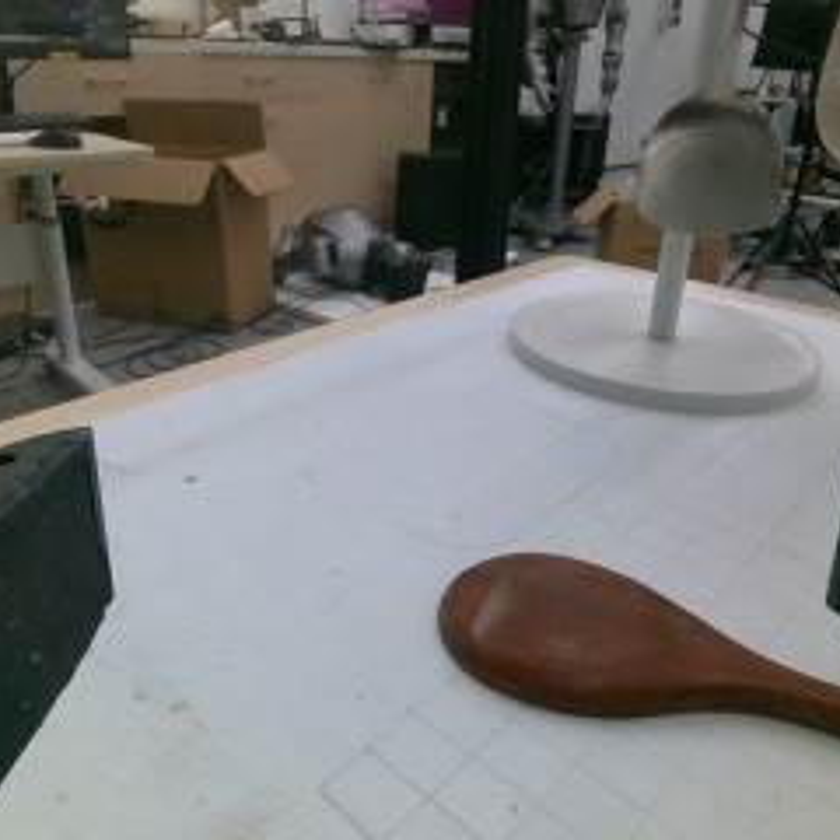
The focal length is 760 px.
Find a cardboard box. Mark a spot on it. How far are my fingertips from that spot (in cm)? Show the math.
Where the fingertips would meet: pixel (457, 469), depth ~ 11.4 cm
Cardboard box: pixel (176, 250), depth ~ 229.7 cm
Ahead = object depth - fingertip depth = 229.7 - 11.4 = 218.3 cm
Right of the fingertips ~ -66.4 cm
Down from the fingertips ~ -52.0 cm
Total distance = sqrt(ahead**2 + right**2 + down**2) = sqrt(218.3**2 + (-66.4)**2 + (-52.0)**2) = 234.0 cm
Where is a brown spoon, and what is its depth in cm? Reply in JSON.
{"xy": [565, 635], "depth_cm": 25.2}
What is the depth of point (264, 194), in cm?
219.4
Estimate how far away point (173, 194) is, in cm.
212.0
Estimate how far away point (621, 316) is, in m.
0.57
